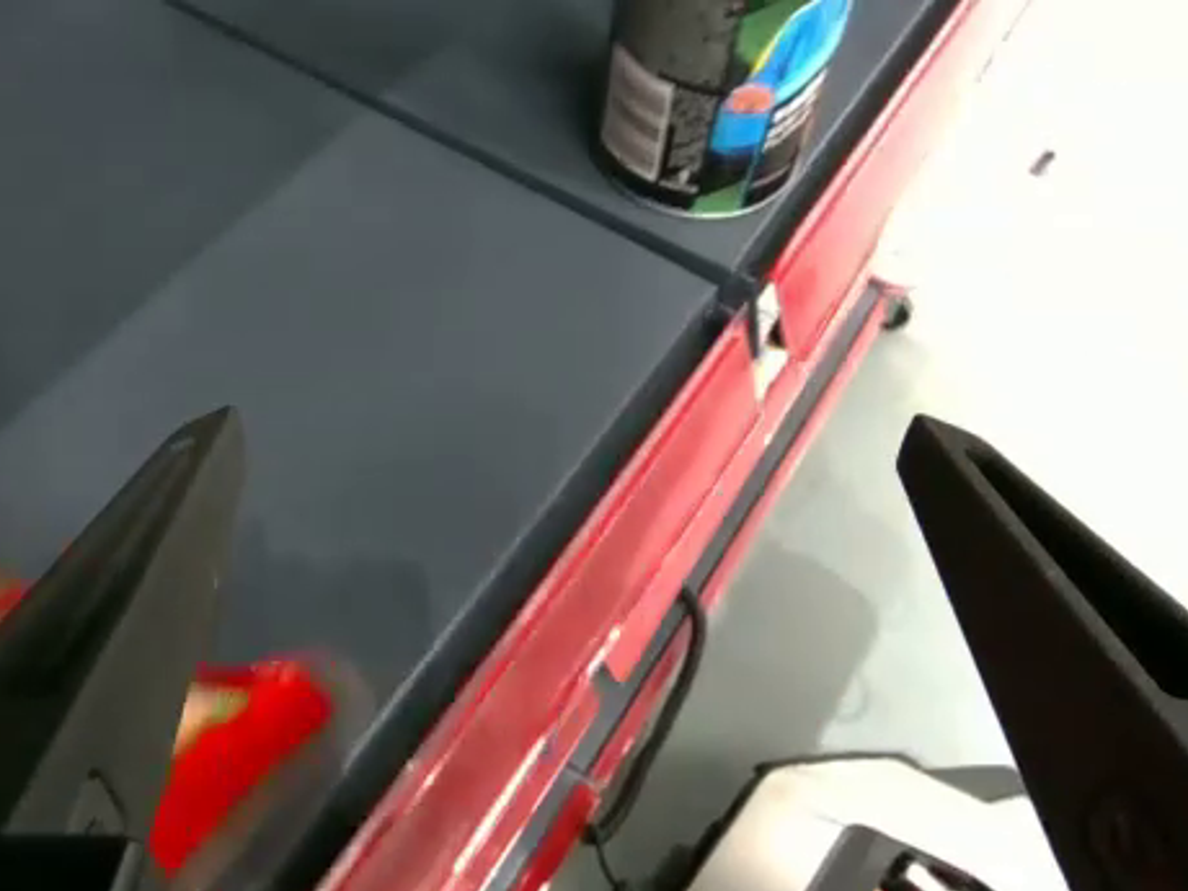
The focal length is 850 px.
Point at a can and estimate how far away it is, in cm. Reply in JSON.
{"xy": [714, 60], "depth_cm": 21.8}
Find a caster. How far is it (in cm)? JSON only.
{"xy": [897, 313], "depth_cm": 140.1}
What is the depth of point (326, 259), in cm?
25.8
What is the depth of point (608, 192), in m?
0.27
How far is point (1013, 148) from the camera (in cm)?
160.6
